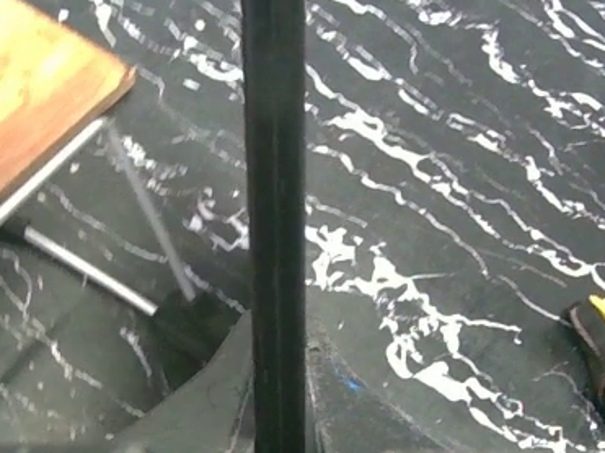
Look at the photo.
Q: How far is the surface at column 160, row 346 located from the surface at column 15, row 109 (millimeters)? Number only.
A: 156
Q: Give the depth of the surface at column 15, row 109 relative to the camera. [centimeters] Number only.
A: 38.5
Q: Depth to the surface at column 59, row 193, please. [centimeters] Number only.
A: 37.7
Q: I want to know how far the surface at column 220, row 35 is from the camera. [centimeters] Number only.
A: 48.8
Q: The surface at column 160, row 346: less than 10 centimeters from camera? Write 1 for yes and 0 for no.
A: 0
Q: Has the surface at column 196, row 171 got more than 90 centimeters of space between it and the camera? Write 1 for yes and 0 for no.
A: 0
